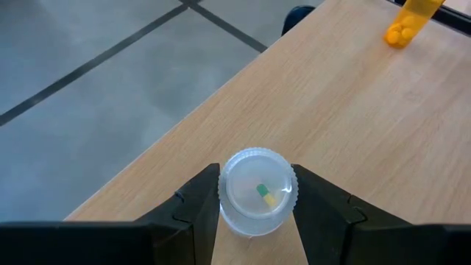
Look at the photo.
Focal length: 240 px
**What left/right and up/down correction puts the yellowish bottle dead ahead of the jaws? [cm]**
15.4 centimetres right, 8.3 centimetres up

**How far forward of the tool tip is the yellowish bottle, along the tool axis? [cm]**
15.1 centimetres

